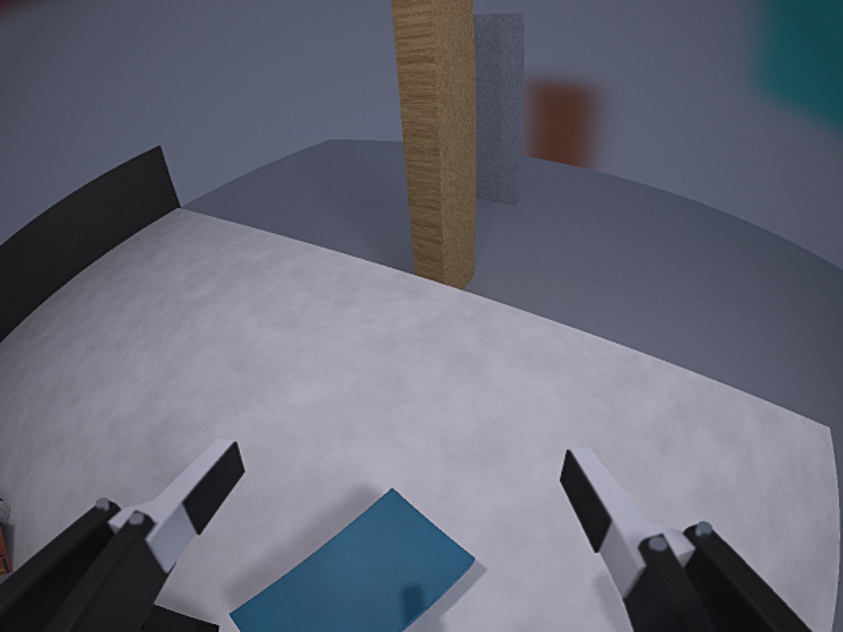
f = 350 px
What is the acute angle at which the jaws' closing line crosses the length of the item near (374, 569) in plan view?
47 degrees.
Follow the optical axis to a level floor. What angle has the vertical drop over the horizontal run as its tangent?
41 degrees.
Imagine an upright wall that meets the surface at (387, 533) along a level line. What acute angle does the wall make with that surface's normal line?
0 degrees.
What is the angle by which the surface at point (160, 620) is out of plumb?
90 degrees.
